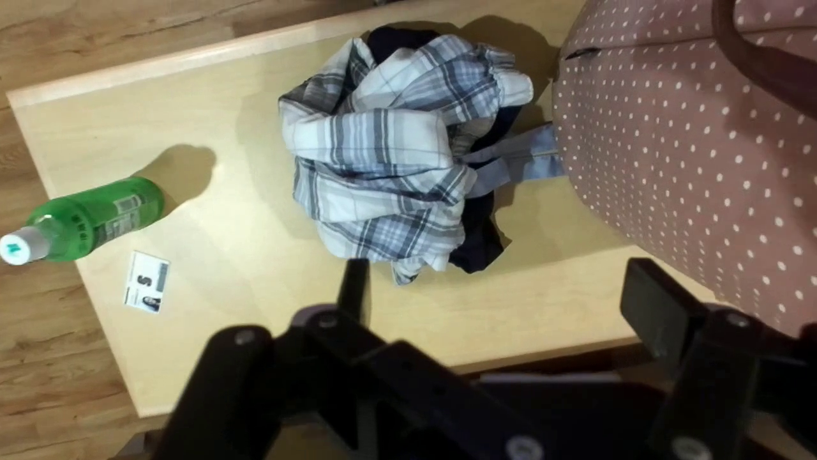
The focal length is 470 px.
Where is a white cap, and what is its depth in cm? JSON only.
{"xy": [23, 245], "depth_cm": 43.3}
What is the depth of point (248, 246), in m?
0.647
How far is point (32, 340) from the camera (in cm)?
123.2
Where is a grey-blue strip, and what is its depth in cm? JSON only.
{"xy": [527, 153], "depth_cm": 59.7}
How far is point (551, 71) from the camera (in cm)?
57.2
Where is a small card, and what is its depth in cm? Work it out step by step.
Location: (147, 282)
Edges: (127, 278), (164, 286)
Size in the image = sqrt((164 - 127)^2 + (286 - 278)^2) = 38 px
Physical size: about 5.2 cm
Depth = focal length * physical size / size in the image = 470 * 5.2 / 38 = 64.3 cm
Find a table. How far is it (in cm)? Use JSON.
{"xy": [189, 328], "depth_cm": 68.4}
